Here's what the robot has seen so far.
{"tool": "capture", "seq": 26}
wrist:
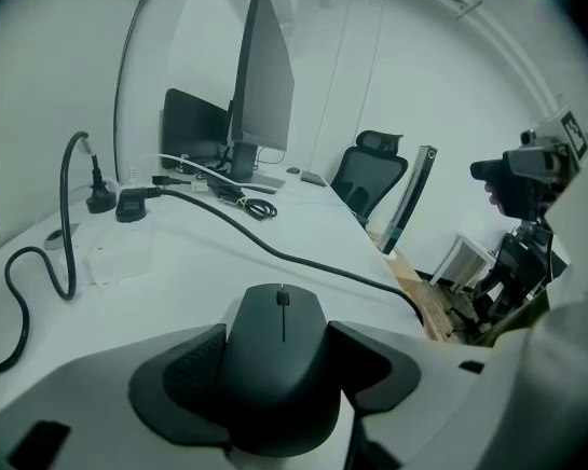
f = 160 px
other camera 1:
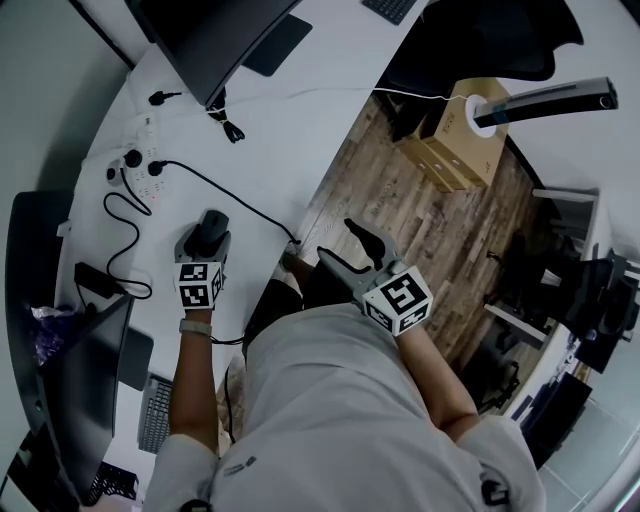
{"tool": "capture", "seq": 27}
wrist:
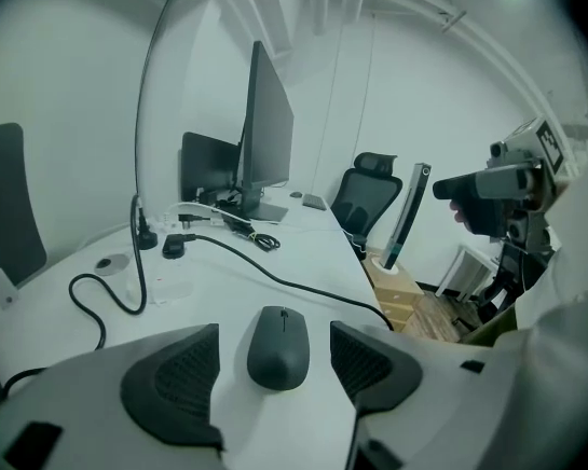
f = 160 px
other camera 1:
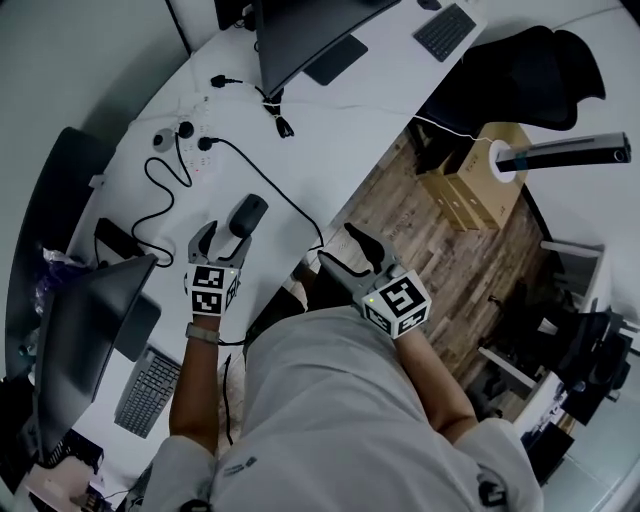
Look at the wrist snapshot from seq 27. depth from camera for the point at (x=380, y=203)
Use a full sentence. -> The camera sees the point at (x=380, y=203) at a depth of 38.8 inches.
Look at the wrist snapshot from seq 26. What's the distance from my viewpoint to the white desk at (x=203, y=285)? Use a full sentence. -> The estimated depth of the white desk at (x=203, y=285) from the camera is 5.0 inches.
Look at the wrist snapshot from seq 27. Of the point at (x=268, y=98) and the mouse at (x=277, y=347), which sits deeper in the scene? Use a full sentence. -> In terms of distance to the camera, between the point at (x=268, y=98) and the mouse at (x=277, y=347) the larger belongs to the point at (x=268, y=98).
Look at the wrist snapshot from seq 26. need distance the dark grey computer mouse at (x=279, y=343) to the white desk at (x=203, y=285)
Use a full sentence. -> The direct distance between the dark grey computer mouse at (x=279, y=343) and the white desk at (x=203, y=285) works out to 3.4 inches.
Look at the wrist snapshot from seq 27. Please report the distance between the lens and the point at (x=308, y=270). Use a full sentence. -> The camera sees the point at (x=308, y=270) at a depth of 12.9 inches.
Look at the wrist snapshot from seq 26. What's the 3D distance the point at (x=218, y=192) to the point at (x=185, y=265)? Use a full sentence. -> From the point at (x=218, y=192) to the point at (x=185, y=265) it is 8.5 inches.
